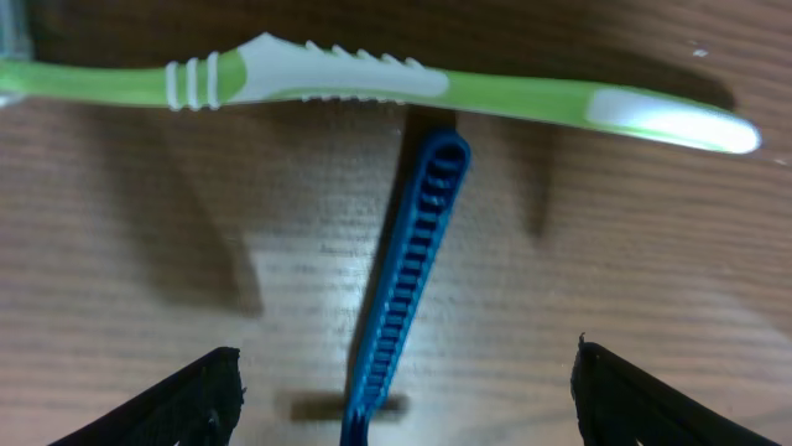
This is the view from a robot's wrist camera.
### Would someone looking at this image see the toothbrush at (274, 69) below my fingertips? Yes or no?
No.

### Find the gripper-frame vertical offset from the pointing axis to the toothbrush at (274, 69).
Jog 6.5 cm up.

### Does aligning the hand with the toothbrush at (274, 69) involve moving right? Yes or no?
No

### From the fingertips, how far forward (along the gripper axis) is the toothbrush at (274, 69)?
Looks like 0.8 cm.

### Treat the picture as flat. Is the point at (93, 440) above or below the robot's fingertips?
In the picture, the point at (93, 440) is below the robot's fingertips.

